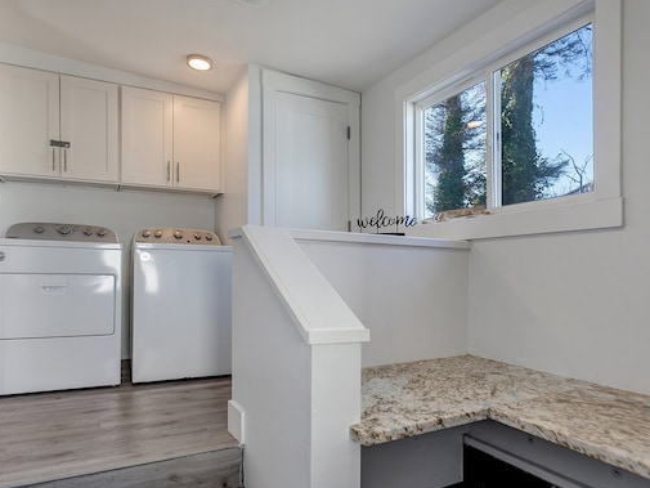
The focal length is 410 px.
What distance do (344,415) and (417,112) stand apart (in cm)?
213

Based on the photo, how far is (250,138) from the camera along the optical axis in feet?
8.78

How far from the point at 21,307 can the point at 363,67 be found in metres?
2.51

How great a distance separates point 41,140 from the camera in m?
2.57

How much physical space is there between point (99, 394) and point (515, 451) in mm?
2055

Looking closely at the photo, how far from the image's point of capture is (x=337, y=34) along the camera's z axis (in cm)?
235

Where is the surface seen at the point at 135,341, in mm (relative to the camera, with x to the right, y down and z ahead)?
(-1125, 580, 2377)

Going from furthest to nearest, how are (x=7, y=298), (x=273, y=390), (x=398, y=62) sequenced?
(x=398, y=62), (x=7, y=298), (x=273, y=390)

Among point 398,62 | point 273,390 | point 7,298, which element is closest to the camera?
point 273,390

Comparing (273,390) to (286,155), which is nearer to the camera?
(273,390)

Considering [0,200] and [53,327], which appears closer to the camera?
[53,327]

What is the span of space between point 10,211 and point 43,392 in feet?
4.28

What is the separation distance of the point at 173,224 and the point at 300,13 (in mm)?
1862

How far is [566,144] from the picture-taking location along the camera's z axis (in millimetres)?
1865

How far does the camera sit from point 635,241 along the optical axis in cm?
152

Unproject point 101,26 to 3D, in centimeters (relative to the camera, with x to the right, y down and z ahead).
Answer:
(-128, -124, 226)

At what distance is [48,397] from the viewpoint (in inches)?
83.0

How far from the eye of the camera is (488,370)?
1812 mm

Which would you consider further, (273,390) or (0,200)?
(0,200)

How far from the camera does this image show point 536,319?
184 centimetres

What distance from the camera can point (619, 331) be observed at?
155 centimetres

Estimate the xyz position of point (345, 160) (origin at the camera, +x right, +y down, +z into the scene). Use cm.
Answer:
(15, -63, 304)

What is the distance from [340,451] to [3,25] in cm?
288
